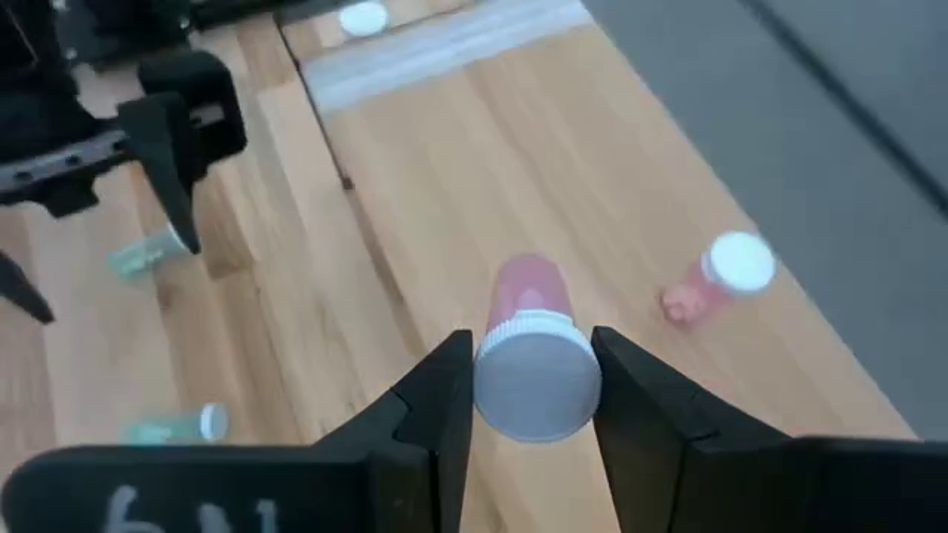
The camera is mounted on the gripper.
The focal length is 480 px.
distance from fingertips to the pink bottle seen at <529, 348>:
0.02 m.
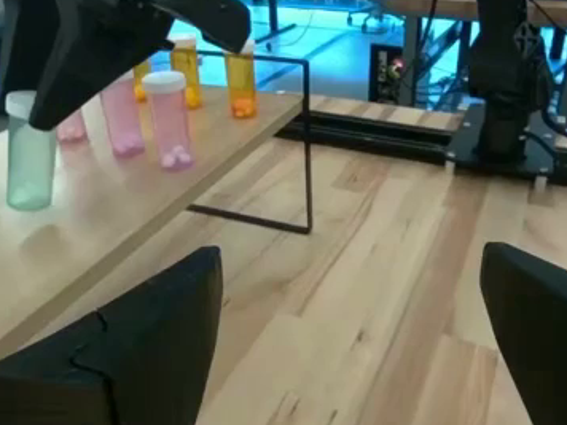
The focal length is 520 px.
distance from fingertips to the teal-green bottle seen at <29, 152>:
0.22 m.
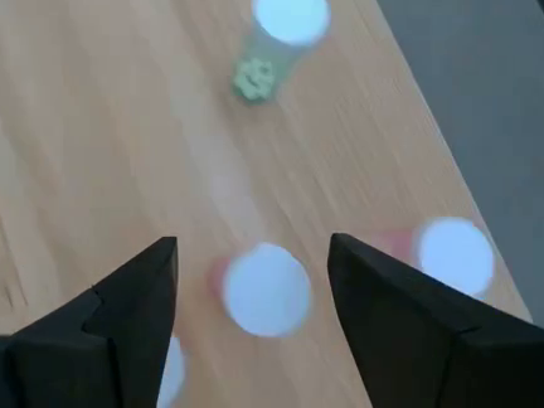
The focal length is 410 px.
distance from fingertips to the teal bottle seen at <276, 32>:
0.08 m.
